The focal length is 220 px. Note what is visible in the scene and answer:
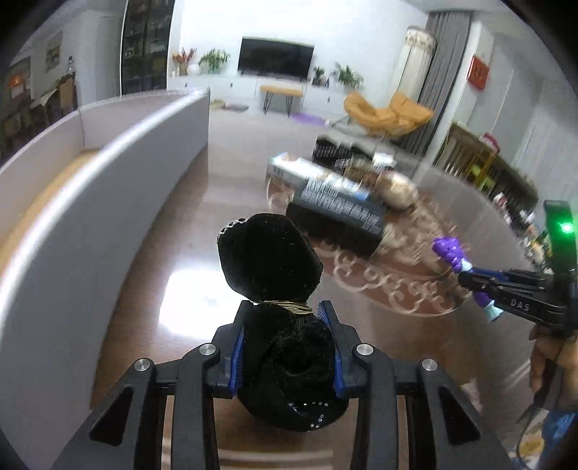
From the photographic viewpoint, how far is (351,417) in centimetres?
13.3

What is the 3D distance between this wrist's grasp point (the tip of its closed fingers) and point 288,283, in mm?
19

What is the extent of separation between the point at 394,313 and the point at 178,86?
3.315 meters

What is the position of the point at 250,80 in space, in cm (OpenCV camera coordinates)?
(-39.5, -206.9, 210.9)

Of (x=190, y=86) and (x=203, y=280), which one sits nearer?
(x=203, y=280)

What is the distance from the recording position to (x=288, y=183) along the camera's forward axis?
31.5cm

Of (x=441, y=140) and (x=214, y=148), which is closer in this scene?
(x=214, y=148)

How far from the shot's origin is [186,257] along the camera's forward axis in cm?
20.6

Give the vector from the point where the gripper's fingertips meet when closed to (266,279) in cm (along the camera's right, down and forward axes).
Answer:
(-0.9, -1.9, -1.0)

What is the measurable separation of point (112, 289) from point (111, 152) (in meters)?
0.111

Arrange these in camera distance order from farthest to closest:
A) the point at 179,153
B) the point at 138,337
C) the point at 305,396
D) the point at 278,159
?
the point at 278,159 > the point at 179,153 > the point at 138,337 > the point at 305,396

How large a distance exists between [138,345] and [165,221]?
0.469 ft

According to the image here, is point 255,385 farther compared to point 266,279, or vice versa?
point 266,279

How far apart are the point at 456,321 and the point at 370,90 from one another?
120.80 inches

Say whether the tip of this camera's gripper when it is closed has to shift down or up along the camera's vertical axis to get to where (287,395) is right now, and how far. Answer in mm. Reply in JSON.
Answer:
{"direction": "down", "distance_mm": 26}

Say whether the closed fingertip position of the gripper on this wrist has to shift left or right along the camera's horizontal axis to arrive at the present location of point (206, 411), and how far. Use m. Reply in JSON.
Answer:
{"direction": "left", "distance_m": 0.023}

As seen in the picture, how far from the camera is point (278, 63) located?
6.679ft

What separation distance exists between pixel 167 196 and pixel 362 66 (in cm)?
303.3

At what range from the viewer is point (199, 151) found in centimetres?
34.2

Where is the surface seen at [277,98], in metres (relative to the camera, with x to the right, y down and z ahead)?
(-0.061, -1.830, 2.229)

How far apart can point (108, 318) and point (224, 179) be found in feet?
0.780

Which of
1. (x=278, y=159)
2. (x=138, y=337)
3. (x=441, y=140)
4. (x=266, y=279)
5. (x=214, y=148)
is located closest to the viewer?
(x=266, y=279)

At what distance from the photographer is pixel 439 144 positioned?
6.152ft

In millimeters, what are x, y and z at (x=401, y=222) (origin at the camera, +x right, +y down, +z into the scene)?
(187, -44, 317)

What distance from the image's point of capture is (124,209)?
149 mm

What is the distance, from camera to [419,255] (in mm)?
274

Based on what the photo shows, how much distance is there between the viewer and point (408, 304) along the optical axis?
0.704 ft
